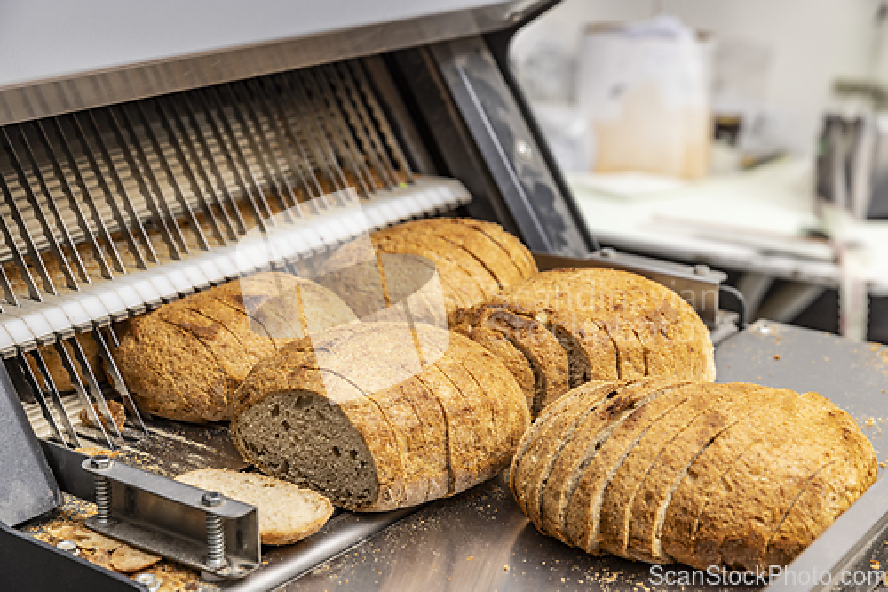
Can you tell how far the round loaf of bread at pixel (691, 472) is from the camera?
It's 95.7 cm away.
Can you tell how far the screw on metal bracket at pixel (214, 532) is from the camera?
It's 91.1 cm away.
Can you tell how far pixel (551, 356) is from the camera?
It's 114.5 cm away.
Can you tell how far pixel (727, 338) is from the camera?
It's 135.3 cm away.
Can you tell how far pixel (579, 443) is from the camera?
It's 98.9 cm away.
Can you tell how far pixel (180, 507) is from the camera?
It's 92.1 cm away.
